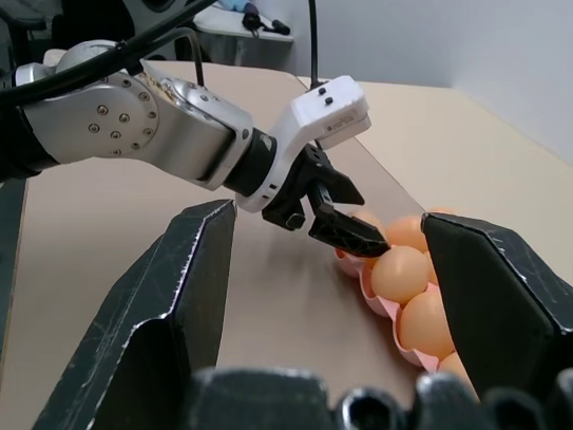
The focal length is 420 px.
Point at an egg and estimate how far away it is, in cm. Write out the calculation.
Location: (423, 324)
Endpoints: (414, 298), (429, 354)
Size in the image = sqrt((429 - 414)**2 + (354 - 298)**2) = 58 px
Actual size ~ 3.7 cm
Depth = focal length * actual size / size in the image = 420 * 3.7 / 58 = 26.8 cm
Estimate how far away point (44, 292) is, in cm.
27.1
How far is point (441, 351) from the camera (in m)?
0.266
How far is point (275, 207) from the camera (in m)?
0.301
